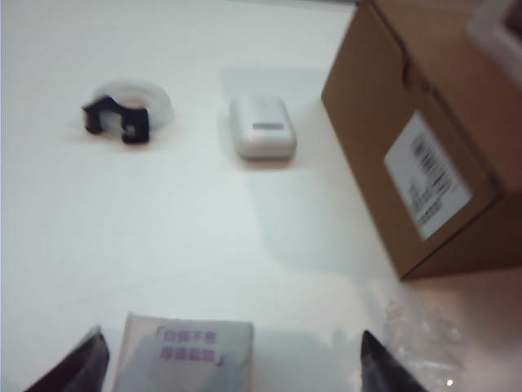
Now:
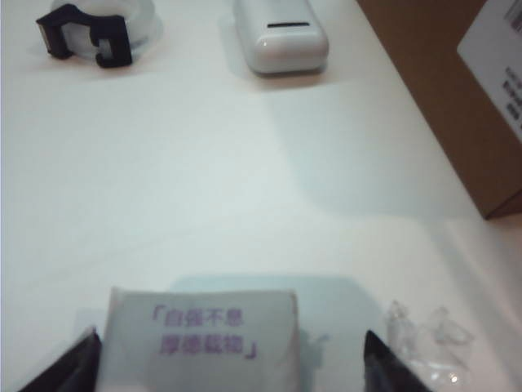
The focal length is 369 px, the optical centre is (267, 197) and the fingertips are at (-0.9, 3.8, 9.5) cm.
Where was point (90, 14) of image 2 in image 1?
[123, 106]
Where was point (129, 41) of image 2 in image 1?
[148, 126]
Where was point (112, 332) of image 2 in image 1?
[128, 343]
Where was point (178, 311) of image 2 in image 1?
[172, 331]
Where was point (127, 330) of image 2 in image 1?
[138, 342]
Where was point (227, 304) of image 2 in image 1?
[206, 328]
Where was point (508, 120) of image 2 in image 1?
[411, 214]
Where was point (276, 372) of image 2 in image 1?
[236, 376]
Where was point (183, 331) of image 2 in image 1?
[176, 345]
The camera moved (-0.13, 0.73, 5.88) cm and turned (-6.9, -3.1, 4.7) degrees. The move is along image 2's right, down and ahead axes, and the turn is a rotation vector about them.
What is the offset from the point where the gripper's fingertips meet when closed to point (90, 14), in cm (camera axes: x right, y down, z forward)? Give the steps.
Same point in image 1: (123, 106)
Lens distortion: small
With the camera's turn undone = (123, 106) rotated by (6.9, 3.1, -4.7) degrees = (132, 71)
Disparity in y = 71 - 14 = 57 px
Pixels from centre = 71 - 197 = -126 px
Depth = (focal length · move down - pixels from centre · move ahead) / disparity = (369 · 0.73 - (-126) · 5.88) / 57 = (269.37 - (-740.88)) / 57 = 1010.25 / 57 = 17.7 cm
Right of the camera = (x - centre x) · depth / focal length = (90 - 267) · 17.7 / 369 = -8.5 cm
Down from the camera = (y - centre y) · depth / focal length = (14 - 197) · 17.7 / 369 = -8.8 cm
From the fingertips = (right, down, depth) - fingertips = (-8.5, -8.8, 17.7) - (-0.9, 3.8, 9.5) = (-7.6, -12.6, 8.2) cm
Would the fingertips close on that exact spot? no
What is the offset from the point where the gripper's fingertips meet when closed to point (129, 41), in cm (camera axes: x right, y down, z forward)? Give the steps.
Same point in image 1: (148, 126)
Lens distortion: small
With the camera's turn undone = (148, 126) rotated by (6.9, 3.1, -4.7) degrees = (159, 90)
Disparity in y = 90 - 41 = 49 px
Pixels from centre = 90 - 197 = -107 px
Depth = (focal length · move down - pixels from centre · move ahead) / disparity = (369 · 0.73 - (-107) · 5.88) / 49 = (269.37 - (-629.16)) / 49 = 898.53 / 49 = 18.3 cm
Right of the camera = (x - centre x) · depth / focal length = (129 - 267) · 18.3 / 369 = -6.8 cm
Down from the camera = (y - centre y) · depth / focal length = (41 - 197) · 18.3 / 369 = -7.7 cm
From the fingertips = (right, down, depth) - fingertips = (-6.8, -7.7, 18.3) - (-0.9, 3.8, 9.5) = (-5.9, -11.5, 8.8) cm
Would the fingertips close on that exact spot? no
